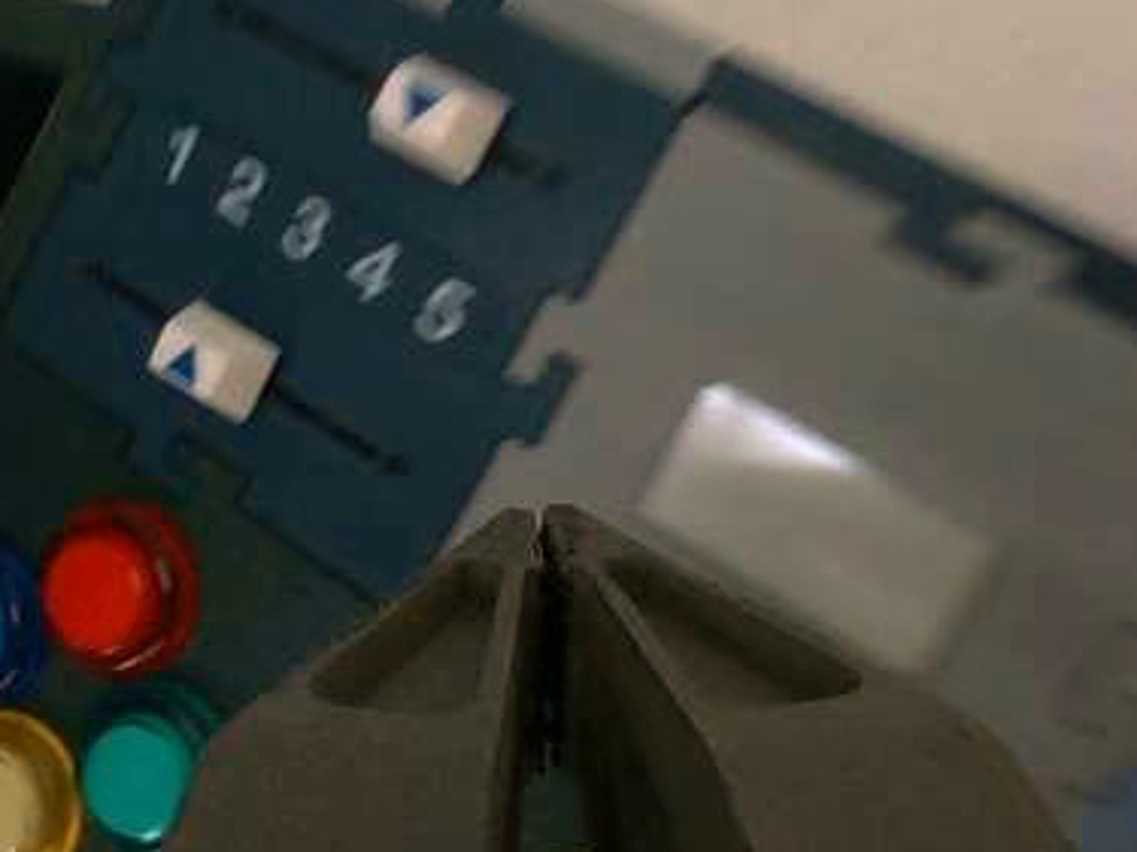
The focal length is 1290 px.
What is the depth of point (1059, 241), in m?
0.190
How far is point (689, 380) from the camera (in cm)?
20.8
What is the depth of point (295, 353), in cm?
23.0
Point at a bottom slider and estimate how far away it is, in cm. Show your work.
Position in the image: (213, 359)
Edges: (163, 329), (261, 388)
Apparent size = sqrt((261 - 163)^2 + (388 - 329)^2) = 114 px
Actual size: about 2.0 cm
Distance from the camera = focal length * actual size / apparent size = 1290 * 2.0 / 114 = 22.6 cm
